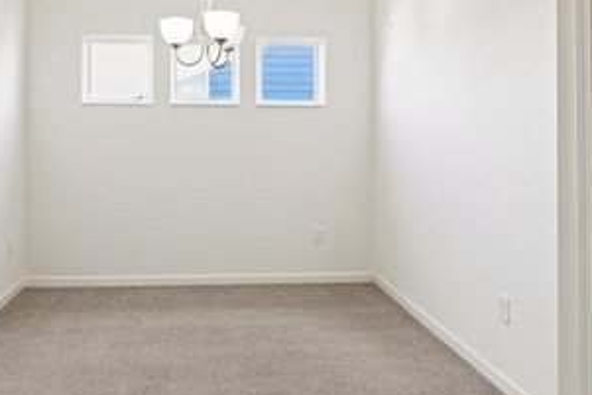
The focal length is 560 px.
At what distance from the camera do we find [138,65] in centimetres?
484

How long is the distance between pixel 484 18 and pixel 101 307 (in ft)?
10.9

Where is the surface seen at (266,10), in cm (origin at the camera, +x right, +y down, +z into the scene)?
(-27, -168, 488)

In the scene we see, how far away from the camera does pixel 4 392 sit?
2797 mm

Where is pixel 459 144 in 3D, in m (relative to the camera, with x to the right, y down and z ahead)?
(0.98, -0.34, 3.52)

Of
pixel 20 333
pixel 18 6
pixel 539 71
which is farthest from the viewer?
pixel 18 6

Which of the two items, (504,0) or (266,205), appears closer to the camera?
(504,0)

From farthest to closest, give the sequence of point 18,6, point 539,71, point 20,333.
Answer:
point 18,6
point 20,333
point 539,71

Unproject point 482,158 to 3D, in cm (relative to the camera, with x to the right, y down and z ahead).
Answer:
(102, -23, 323)

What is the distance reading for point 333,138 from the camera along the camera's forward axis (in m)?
5.09

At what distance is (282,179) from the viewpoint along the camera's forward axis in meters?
5.04

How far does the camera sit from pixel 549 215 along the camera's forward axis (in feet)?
8.63

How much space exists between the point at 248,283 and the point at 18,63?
8.91ft

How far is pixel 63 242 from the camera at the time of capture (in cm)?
476

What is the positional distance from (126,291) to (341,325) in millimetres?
1880

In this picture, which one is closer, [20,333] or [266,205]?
[20,333]

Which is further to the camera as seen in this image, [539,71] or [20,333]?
[20,333]

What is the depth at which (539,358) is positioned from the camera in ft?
9.06

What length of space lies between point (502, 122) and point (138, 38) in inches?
126

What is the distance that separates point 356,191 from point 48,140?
2770mm

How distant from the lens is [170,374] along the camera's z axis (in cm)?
311

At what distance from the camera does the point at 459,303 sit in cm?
358

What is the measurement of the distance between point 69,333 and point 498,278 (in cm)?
267
